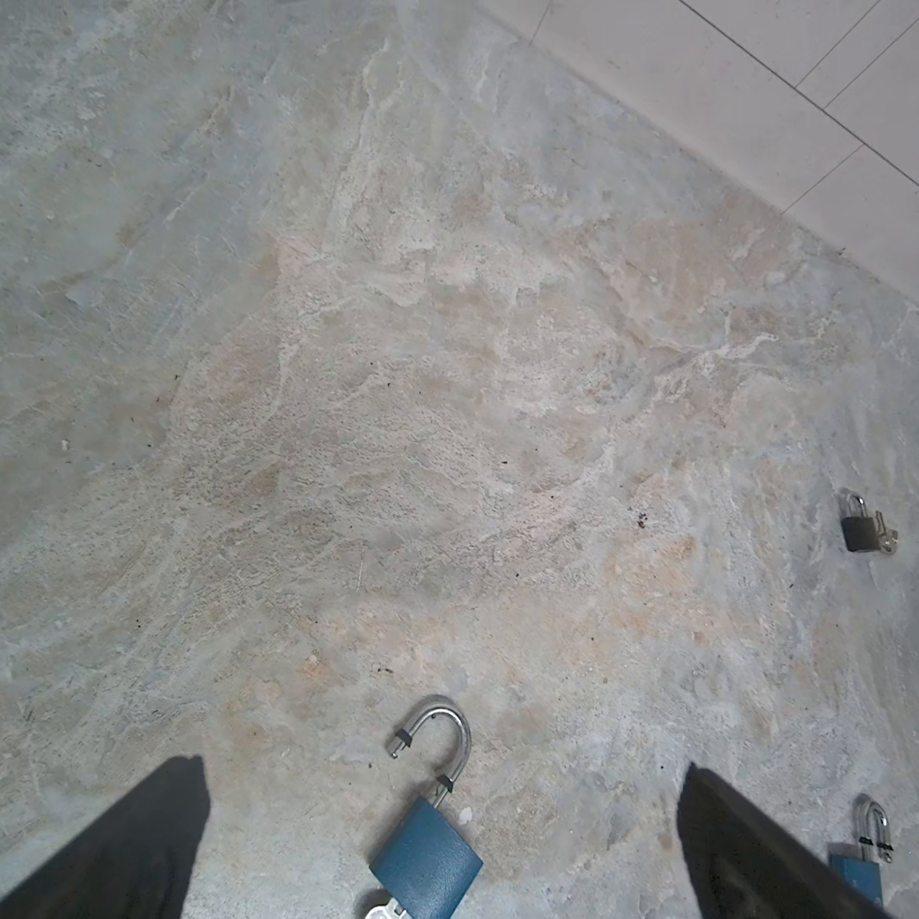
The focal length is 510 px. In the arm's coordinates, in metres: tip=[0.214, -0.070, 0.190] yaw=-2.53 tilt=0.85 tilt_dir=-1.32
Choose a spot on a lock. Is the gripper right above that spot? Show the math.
Lock: at (425, 866)
Going straight down, the gripper lands at: (299, 714)
Offset right in the picture ≈ 0.063 m
Offset up in the picture ≈ -0.065 m
Picture right, in the arm's axes = (cos(yaw), sin(yaw)) = (cos(-2.53), sin(-2.53)) = (-0.819, -0.574)
Picture up, in the arm's axes = (-sin(yaw), cos(yaw)) = (0.574, -0.819)
Move = offset right × picture right + offset up × picture up = 0.063 × (-0.819, -0.574) + (-0.065) × (0.574, -0.819) = (-0.089, 0.017) m
Goal = tip + move = (0.214, -0.070) + (-0.089, 0.017) = (0.125, -0.053) m
Distance to move = √((-0.089)² + 0.017²) = 0.091 m
Lined up (within 0.02 m)? 0.091 ≥ 0.02, so no
